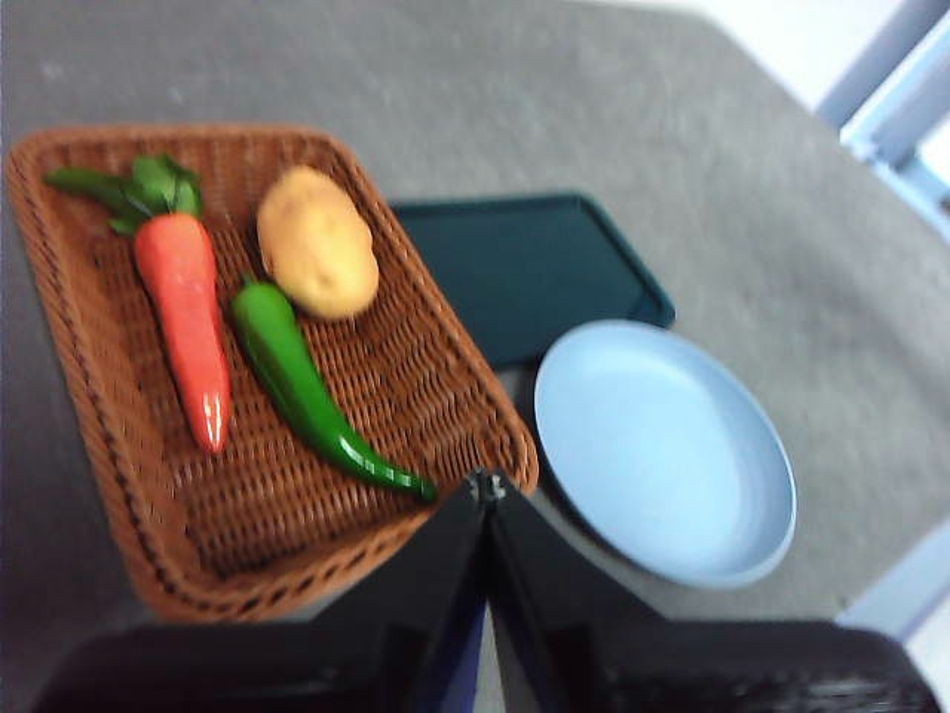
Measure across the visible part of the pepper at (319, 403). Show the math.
Physical size ≈ 13.4 cm
Edges: (235, 297), (386, 486)
Size in the image = √((386 - 235)² + (486 - 297)²) = 242 px
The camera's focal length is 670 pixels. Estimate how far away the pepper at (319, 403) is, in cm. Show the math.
Distance from the camera = focal length × physical size / size in the image = 670 × 13.4 / 242 = 37.1 cm
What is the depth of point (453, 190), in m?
0.567
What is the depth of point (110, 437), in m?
0.286
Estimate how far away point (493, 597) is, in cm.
11.0
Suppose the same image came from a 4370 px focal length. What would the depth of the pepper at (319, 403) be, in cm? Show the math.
Distance from the camera = focal length × physical size / size in the image = 4370 × 13.4 / 242 = 242.0 cm
